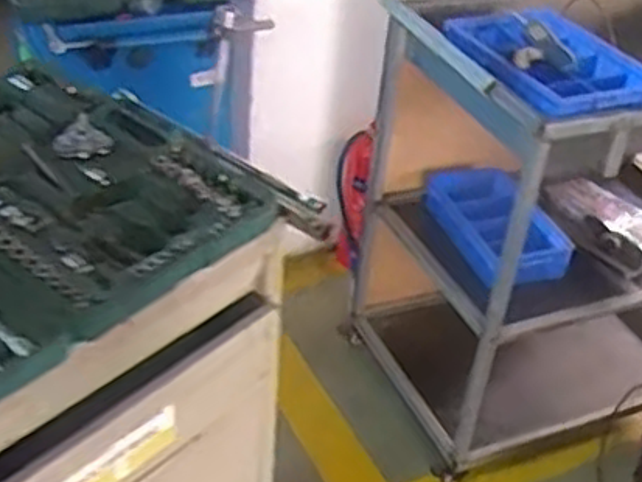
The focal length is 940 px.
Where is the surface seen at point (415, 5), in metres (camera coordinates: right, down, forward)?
(0.229, -0.565, 2.224)

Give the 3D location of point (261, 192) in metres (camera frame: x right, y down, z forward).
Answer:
(-0.086, -0.074, 1.402)

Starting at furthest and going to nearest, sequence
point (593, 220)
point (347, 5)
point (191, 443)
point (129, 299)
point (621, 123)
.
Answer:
point (347, 5) > point (593, 220) > point (621, 123) > point (191, 443) > point (129, 299)

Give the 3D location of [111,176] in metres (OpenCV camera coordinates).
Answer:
(-0.299, -0.095, 1.375)

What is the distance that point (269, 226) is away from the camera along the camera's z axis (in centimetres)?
136.6

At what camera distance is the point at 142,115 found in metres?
1.487

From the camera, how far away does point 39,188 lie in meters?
1.360

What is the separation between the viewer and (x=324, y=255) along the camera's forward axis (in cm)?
288.8

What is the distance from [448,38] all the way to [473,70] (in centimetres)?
9.1

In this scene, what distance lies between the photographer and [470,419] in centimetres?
215.2

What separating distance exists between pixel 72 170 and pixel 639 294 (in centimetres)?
133.0

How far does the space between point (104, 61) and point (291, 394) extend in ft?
2.900

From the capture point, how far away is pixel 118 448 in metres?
1.293

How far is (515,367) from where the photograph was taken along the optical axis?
242.6 centimetres

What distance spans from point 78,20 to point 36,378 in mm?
1182

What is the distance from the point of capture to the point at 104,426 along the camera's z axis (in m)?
1.238

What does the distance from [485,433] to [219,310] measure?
1221 mm

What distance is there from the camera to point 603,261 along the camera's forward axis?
2244 mm

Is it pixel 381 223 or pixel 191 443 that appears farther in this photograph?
pixel 381 223

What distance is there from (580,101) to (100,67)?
103.8 centimetres

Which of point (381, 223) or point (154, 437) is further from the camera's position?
point (381, 223)

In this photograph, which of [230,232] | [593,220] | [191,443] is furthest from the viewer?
[593,220]
